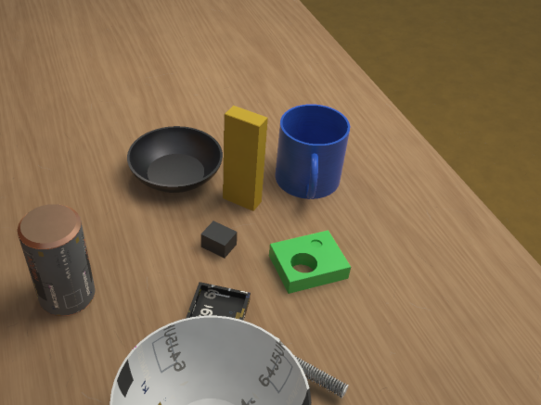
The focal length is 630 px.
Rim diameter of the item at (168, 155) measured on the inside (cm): 12.7 cm
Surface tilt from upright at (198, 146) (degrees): 42°
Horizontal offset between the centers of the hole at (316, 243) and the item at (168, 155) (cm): 23.9 cm
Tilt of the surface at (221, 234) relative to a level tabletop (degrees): 0°
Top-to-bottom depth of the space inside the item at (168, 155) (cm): 3.1 cm
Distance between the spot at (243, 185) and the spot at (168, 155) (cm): 15.4 cm
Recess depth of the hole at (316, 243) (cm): 0.3 cm
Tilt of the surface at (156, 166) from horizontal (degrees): 1°
